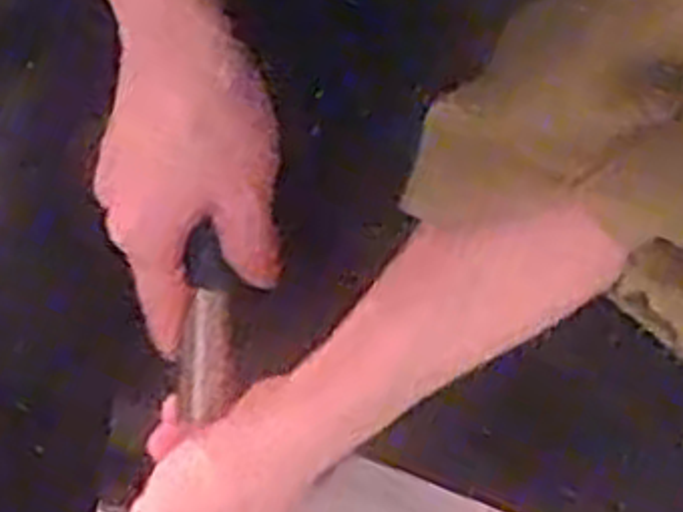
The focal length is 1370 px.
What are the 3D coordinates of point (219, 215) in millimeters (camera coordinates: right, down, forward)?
(-41, -14, 463)

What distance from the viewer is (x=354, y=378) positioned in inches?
17.95

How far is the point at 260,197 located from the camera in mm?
460

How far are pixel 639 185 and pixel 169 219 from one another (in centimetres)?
16.9

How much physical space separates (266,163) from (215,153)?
0.017 m

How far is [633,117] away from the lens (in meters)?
0.348

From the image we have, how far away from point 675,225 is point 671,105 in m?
0.035

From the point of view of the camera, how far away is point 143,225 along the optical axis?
1.505ft

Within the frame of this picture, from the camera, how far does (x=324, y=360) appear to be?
0.461 meters

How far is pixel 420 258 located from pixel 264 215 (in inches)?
2.29

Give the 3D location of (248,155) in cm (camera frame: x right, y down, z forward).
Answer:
(-3.1, -3.3, 45.2)

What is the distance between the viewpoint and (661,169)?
13.88 inches

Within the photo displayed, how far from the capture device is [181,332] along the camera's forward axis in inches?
19.97

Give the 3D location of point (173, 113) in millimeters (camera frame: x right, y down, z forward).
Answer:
(-55, -47, 445)

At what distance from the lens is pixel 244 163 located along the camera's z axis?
1.487ft

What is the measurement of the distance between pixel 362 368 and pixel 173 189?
8.6 cm

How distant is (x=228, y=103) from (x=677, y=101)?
158 millimetres

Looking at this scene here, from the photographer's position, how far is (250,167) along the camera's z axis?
1.490 ft
